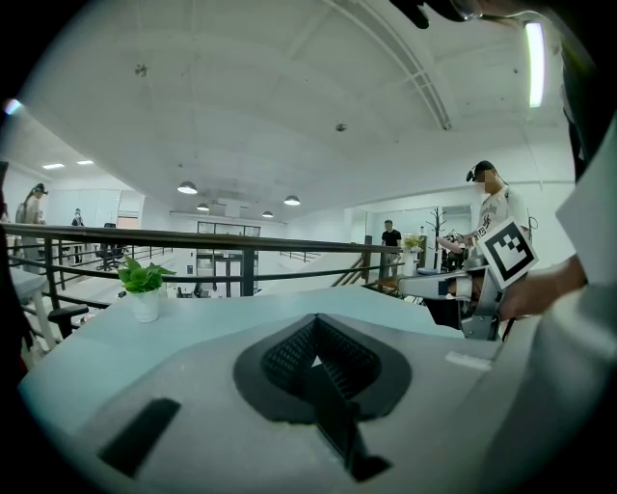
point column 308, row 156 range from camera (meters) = 3.92
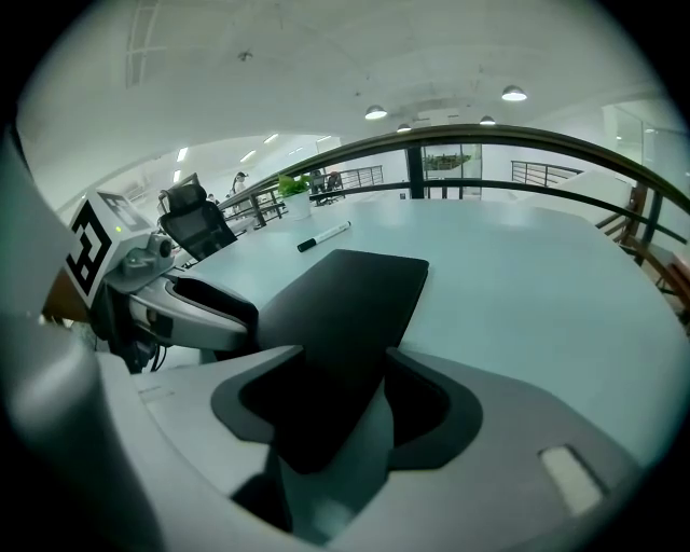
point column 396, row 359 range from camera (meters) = 0.07
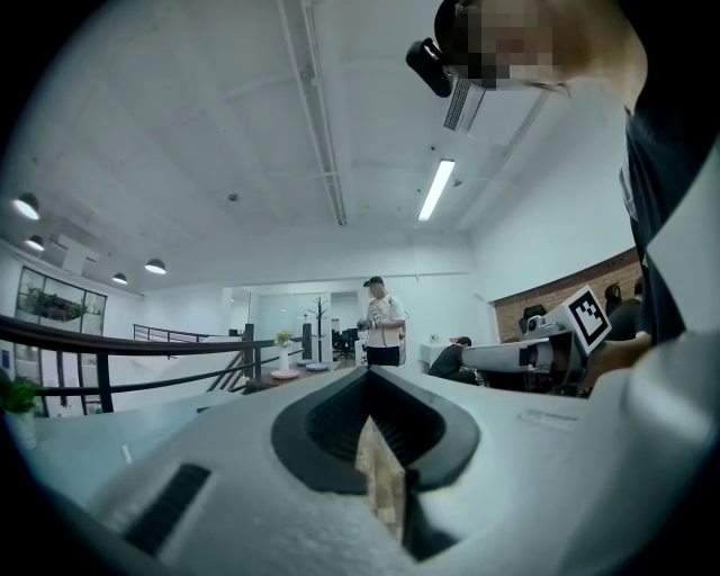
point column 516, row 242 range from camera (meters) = 2.33
